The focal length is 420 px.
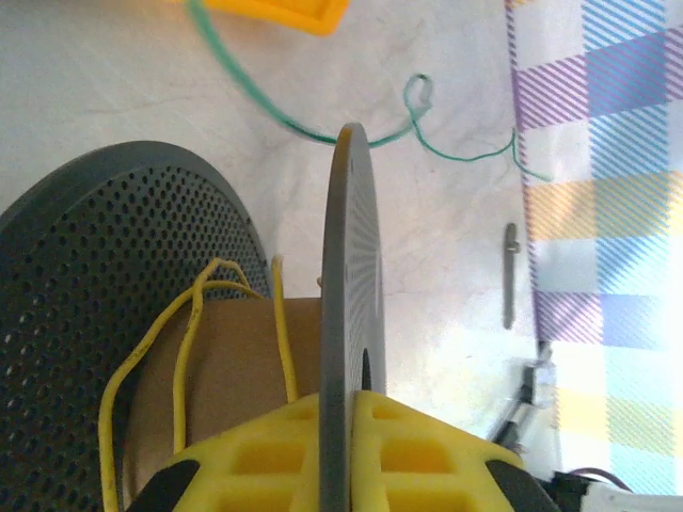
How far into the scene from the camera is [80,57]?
0.553 ft

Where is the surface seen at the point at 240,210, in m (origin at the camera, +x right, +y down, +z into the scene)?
(-0.049, -0.024, 0.216)

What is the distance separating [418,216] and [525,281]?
0.318 meters

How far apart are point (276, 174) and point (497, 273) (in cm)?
36.8

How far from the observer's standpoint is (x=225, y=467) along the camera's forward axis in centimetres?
6.2

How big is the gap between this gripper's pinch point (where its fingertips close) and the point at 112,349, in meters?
0.091

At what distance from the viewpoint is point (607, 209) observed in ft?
1.985

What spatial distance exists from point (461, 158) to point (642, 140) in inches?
12.22

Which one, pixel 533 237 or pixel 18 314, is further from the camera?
pixel 533 237

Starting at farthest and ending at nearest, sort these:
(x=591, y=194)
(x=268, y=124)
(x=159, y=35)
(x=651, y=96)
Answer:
(x=591, y=194) > (x=651, y=96) > (x=268, y=124) > (x=159, y=35)

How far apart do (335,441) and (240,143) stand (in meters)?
0.197

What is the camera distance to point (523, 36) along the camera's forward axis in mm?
612

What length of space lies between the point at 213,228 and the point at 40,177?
69 mm

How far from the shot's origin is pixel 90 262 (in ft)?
0.446

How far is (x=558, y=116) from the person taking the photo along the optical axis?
612 millimetres

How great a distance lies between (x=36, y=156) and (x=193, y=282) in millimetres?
75

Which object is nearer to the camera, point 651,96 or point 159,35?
point 159,35

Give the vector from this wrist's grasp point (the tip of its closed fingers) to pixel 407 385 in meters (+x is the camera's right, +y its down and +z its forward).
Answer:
(0.061, 0.075, 0.266)

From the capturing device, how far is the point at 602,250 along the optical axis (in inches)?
24.56

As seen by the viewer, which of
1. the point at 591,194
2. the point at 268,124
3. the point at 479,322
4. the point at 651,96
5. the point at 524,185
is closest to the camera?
the point at 268,124

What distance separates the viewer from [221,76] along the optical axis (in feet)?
0.718

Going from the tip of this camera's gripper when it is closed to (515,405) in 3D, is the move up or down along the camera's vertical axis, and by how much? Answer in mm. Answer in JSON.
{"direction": "down", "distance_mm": 170}

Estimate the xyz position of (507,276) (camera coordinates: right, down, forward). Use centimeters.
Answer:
(22.5, 2.5, 54.7)

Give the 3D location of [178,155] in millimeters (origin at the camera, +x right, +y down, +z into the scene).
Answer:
(-66, -43, 176)

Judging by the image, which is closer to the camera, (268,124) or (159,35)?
(159,35)

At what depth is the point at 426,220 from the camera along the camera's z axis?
1.262 ft

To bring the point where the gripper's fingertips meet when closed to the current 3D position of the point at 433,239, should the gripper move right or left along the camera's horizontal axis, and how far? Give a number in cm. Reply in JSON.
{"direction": "right", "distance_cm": 9.2}
